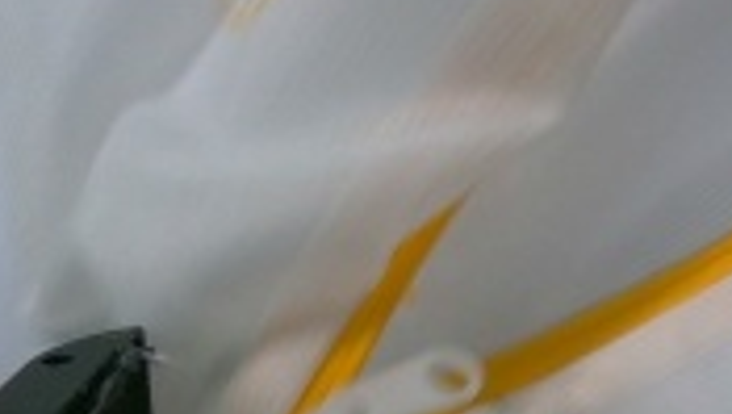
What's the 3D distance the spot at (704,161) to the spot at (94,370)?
113 millimetres.
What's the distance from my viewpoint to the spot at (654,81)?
160 millimetres.
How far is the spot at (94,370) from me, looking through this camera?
86 millimetres.
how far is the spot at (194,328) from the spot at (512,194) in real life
57 millimetres.
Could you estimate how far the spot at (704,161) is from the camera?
157 millimetres.
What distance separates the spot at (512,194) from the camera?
142 millimetres.
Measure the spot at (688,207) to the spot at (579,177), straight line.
21 millimetres.
